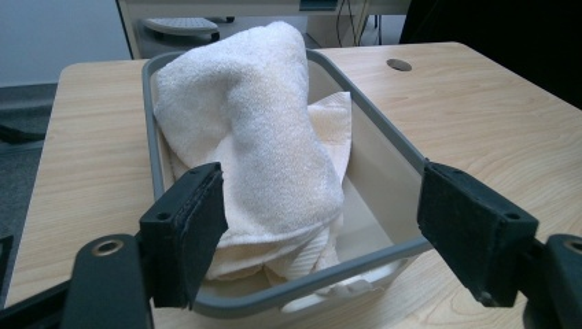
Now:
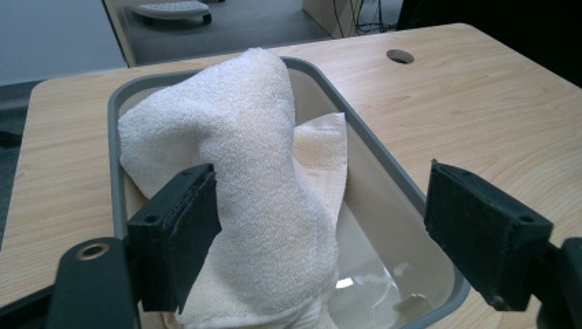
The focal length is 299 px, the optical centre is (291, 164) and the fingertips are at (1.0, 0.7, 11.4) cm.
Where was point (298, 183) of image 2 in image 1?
[312, 127]
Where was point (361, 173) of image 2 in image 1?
[364, 147]
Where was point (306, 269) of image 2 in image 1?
[318, 195]
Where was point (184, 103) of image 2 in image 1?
[219, 55]
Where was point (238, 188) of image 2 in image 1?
[262, 123]
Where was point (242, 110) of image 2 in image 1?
[268, 62]
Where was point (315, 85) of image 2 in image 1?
[323, 72]
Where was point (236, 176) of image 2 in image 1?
[261, 113]
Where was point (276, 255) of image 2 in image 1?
[293, 180]
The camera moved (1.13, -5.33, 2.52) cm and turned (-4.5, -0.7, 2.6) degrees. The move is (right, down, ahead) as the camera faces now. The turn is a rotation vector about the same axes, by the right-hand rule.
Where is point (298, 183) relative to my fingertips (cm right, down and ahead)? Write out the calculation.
Match in image 1: (312, 127)
Lens distortion: small
With the camera's turn undone = (312, 127) rotated by (4.5, 0.7, -2.6) degrees = (314, 102)
Parallax in y = 102 - 183 = -81 px
Pixels from centre = 102 - 164 = -62 px
Depth = (focal length × move down - pixels from centre × move ahead) / parallax = (299 × (-5.33) - (-62) × 2.52) / (-81) = (-1593.67 - (-156.24)) / (-81) = -1437.43 / (-81) = 17.7 cm
Right of the camera = (x - centre x) × depth / focal length = (298 - 291) × 17.7 / 299 = 0.4 cm
Down from the camera = (y - centre y) × depth / focal length = (183 - 164) × 17.7 / 299 = 1.1 cm
From the fingertips = (right, down, depth) - fingertips = (0.4, 1.1, 17.7) - (1.0, 0.7, 11.4) = (-0.6, 0.4, 6.3) cm
Between the fingers? no
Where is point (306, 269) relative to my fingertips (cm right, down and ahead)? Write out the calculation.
Match in image 1: (318, 195)
Lens distortion: small
With the camera's turn undone = (318, 195) rotated by (4.5, 0.7, -2.6) degrees = (322, 170)
Parallax in y = 170 - 269 = -99 px
Pixels from centre = 170 - 164 = 6 px
Depth = (focal length × move down - pixels from centre × move ahead) / parallax = (299 × (-5.33) - 6 × 2.52) / (-99) = (-1593.67 - 15.12) / (-99) = -1608.79 / (-99) = 16.3 cm
Right of the camera = (x - centre x) × depth / focal length = (306 - 291) × 16.3 / 299 = 0.8 cm
Down from the camera = (y - centre y) × depth / focal length = (269 - 164) × 16.3 / 299 = 5.7 cm
From the fingertips = (right, down, depth) - fingertips = (0.8, 5.7, 16.3) - (1.0, 0.7, 11.4) = (-0.2, 5.0, 4.9) cm
Between the fingers? no
